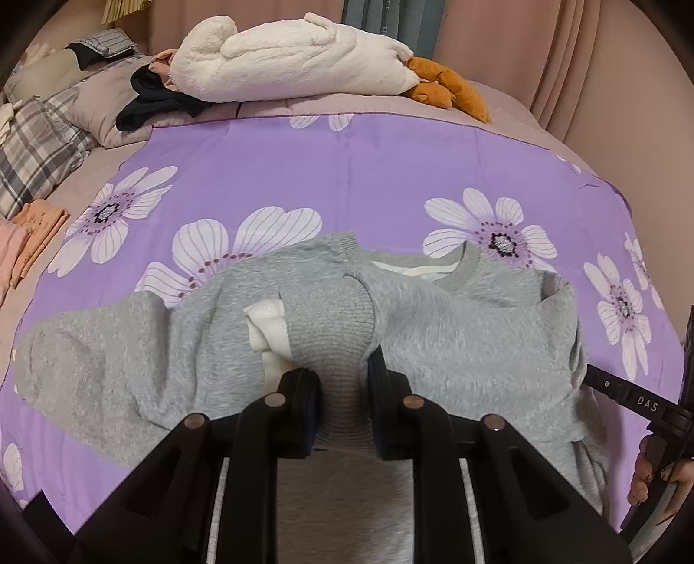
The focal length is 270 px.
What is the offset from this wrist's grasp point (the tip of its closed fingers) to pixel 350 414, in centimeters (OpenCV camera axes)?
(0.1, 2.1, -2.6)

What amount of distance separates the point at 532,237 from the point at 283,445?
417 mm

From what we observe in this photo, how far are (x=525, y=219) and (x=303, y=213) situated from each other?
1.133 feet

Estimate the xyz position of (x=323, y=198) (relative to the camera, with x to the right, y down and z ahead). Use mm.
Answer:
(-30, -105, 316)

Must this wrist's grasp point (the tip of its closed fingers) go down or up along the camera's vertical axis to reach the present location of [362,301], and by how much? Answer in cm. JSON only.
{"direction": "up", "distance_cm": 2.7}

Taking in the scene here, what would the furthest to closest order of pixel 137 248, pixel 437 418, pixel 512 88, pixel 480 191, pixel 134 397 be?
1. pixel 512 88
2. pixel 480 191
3. pixel 137 248
4. pixel 134 397
5. pixel 437 418

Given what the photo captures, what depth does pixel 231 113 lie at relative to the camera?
1.395ft

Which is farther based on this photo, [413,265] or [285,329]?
[413,265]

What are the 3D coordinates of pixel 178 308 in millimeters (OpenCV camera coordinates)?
(-152, 22, 203)

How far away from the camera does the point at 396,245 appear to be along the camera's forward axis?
0.281 metres

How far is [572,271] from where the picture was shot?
0.976 feet

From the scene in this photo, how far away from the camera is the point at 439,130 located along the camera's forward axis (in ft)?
1.340

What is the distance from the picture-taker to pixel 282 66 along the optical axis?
334mm

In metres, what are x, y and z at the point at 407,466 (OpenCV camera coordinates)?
(0.041, 0.125, 0.148)

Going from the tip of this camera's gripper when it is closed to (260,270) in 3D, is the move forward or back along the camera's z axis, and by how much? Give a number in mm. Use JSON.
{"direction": "forward", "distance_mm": 102}

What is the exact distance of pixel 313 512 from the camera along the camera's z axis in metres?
0.121

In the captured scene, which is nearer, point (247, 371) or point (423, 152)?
point (247, 371)

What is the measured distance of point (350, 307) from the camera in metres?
0.121

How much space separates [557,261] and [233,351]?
1.389 feet

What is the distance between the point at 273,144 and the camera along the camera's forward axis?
0.396 m

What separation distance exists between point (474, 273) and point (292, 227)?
0.658ft

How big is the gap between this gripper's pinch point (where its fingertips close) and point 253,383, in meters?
0.088

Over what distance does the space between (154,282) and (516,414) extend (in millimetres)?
342

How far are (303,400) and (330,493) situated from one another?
0.108 metres

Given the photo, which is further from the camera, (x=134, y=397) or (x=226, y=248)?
(x=226, y=248)

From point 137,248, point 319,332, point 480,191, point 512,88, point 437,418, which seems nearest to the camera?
point 437,418

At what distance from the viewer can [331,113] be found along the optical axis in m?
0.418
